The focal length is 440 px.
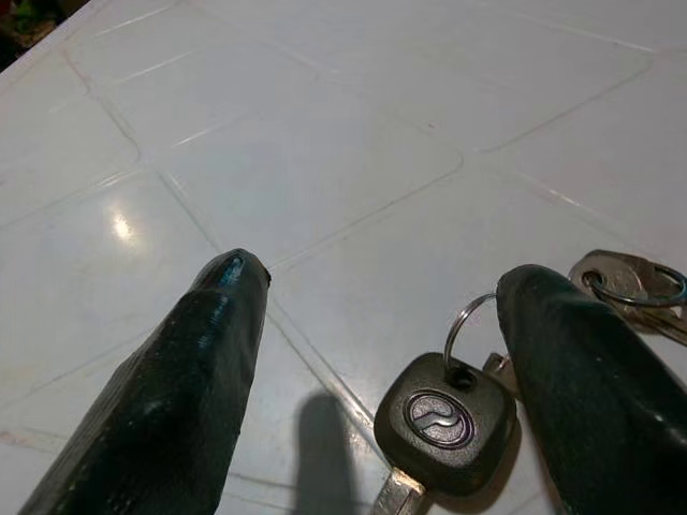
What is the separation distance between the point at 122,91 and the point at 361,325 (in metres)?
0.246

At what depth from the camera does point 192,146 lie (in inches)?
9.17

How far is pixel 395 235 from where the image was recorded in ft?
0.556

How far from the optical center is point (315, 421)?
0.130 meters

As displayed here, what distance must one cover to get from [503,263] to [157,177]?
0.171m

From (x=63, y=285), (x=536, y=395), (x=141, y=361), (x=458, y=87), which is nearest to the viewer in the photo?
(x=141, y=361)

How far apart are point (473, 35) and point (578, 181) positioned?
0.136 metres

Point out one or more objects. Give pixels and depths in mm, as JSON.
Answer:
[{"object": "keys", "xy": [447, 413], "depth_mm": 105}, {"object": "silver key", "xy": [628, 283], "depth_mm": 134}]

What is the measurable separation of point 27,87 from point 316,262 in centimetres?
29.5

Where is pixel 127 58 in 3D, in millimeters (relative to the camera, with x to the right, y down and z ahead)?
(-162, -144, 320)

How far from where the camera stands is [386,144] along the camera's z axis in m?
0.207

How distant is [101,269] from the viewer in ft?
0.609

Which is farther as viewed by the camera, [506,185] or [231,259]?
[506,185]

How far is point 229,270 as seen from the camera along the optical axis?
0.088 m

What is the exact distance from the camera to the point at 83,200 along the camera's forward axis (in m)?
0.219

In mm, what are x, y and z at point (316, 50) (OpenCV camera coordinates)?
(-18, -130, 279)

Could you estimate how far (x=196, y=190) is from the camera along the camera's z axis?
0.685ft

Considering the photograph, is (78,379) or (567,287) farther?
(78,379)
